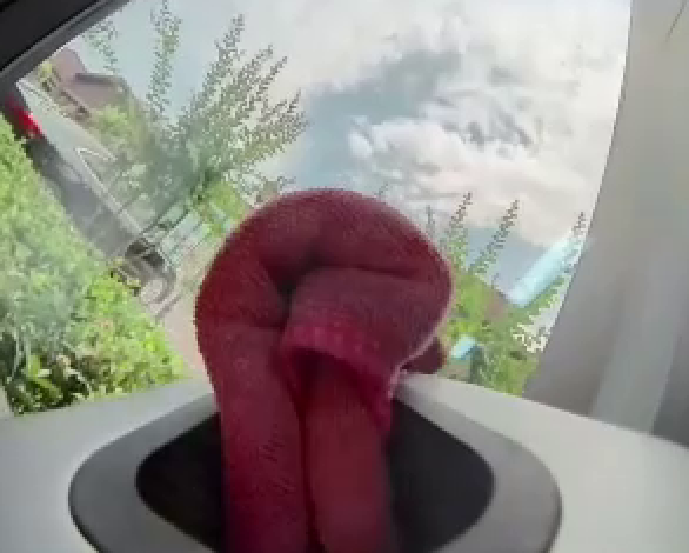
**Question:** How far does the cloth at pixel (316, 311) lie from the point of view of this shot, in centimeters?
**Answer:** I'd say 7.5 cm.

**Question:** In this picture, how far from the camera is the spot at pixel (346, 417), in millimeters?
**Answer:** Estimated at 76 mm.

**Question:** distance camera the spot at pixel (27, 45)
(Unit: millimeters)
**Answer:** 252 mm from the camera.

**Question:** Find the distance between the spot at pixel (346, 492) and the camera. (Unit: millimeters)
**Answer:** The spot at pixel (346, 492) sits about 75 mm away.

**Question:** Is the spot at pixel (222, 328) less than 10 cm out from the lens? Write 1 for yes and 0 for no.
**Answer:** 1

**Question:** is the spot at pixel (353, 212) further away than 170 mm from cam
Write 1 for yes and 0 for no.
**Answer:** 0

